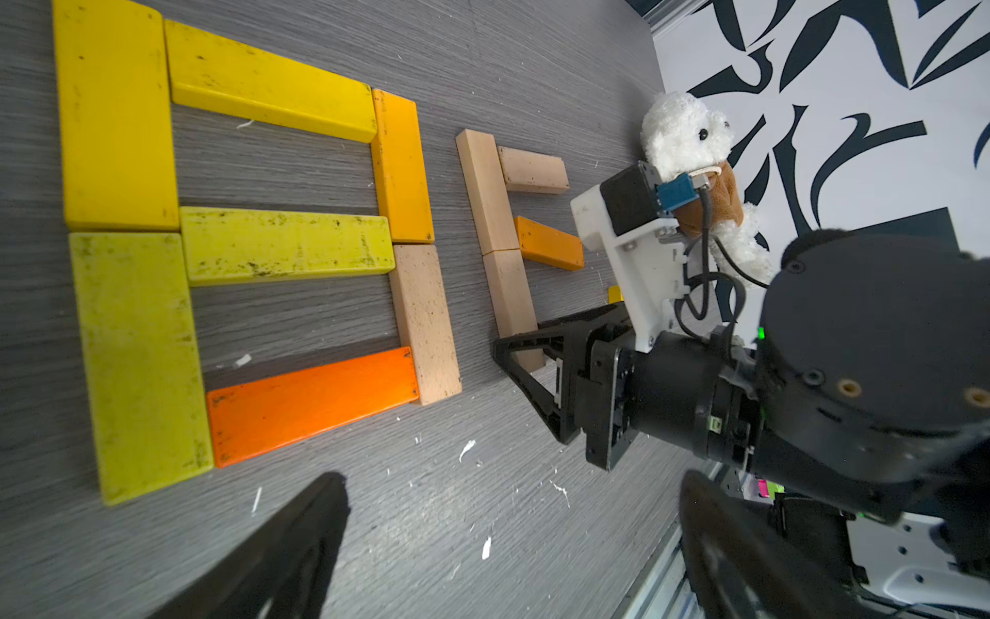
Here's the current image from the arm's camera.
[request] check: width of the long yellow plank @ (268, 80) < 2 centimetres?
[reply] no
[request] closer to camera: the amber plank @ (401, 166) or the short tan plank @ (532, 169)?
[reply] the amber plank
[request] Could you estimate how far the wide lime plank @ (139, 364) is from the camera, in centimeters? Say it as you would aloud.
[reply] thirteen centimetres
[request] Am I right that the amber plank @ (401, 166) is wider than 5.3 centimetres?
[reply] no
[request] Before I go further, how long is the amber plank @ (401, 166), in centimeters? Say it as you would aloud.
[reply] nine centimetres
[request] To grasp the lime bar, what opening width is needed, in centimeters? Say it as you would aloud.
[reply] three centimetres
